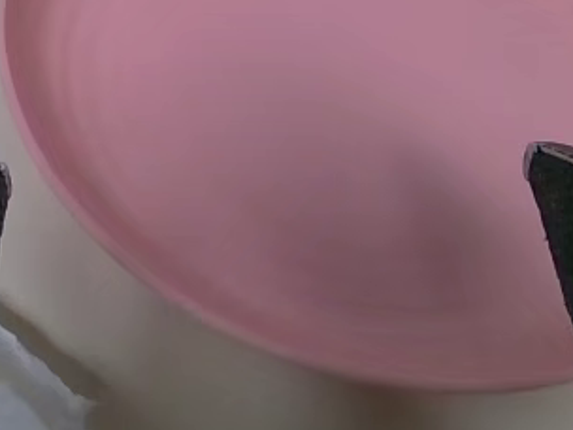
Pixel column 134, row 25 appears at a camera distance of 20.1 centimeters.
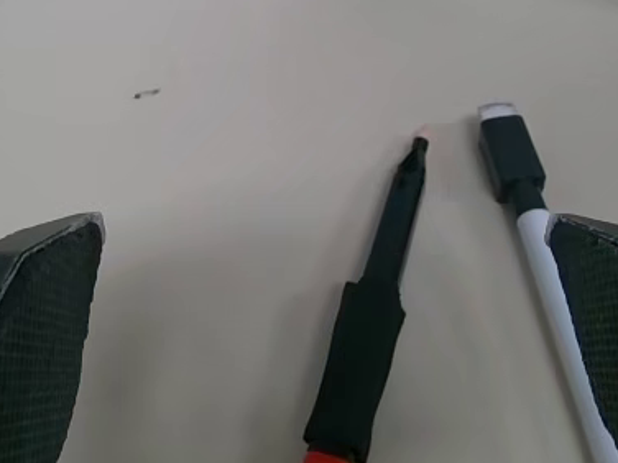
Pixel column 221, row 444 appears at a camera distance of 15.2 centimeters.
